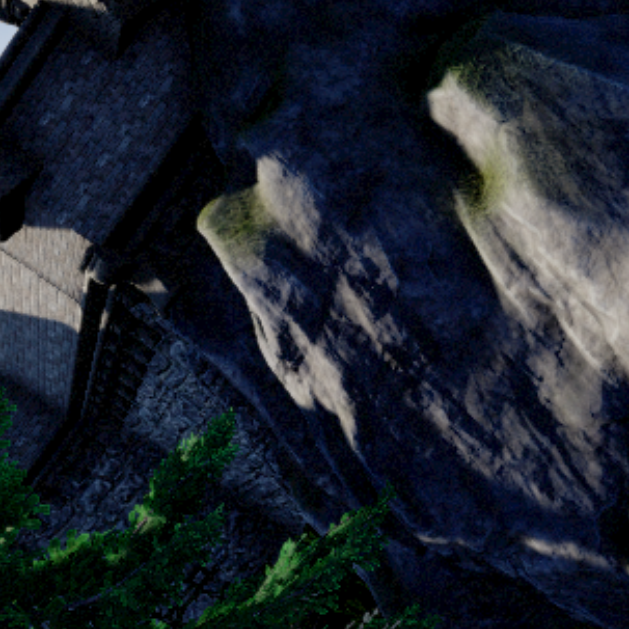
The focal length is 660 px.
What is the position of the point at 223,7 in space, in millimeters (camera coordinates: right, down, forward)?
(-1220, -4259, 9201)

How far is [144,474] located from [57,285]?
9.20 metres

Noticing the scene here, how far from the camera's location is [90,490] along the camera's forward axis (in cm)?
2106

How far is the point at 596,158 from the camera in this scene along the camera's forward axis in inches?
228

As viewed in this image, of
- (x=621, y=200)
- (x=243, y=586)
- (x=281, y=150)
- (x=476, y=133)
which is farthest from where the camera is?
(x=243, y=586)

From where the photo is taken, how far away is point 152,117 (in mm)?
10102

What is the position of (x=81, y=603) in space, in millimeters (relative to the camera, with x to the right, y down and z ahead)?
(-1991, 2538, 6722)

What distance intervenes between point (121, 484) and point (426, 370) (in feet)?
51.1

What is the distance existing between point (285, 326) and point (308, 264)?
2.85ft

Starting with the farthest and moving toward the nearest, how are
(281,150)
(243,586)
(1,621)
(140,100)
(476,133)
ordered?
1. (140,100)
2. (243,586)
3. (281,150)
4. (1,621)
5. (476,133)

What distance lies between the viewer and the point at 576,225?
19.4ft

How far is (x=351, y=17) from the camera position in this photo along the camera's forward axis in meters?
8.16

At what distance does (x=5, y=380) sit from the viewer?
19.9 meters

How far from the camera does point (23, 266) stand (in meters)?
12.6

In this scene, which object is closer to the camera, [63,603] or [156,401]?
[63,603]

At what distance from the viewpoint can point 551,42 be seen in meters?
6.17

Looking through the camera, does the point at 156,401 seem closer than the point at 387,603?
No

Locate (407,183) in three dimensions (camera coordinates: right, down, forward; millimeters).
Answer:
(1076, -1504, 7399)

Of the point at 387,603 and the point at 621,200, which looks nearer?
the point at 621,200

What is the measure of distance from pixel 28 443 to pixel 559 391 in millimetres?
17196

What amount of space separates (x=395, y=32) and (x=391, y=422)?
471cm

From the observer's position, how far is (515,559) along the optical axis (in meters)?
7.58

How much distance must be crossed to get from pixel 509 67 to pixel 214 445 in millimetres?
4829
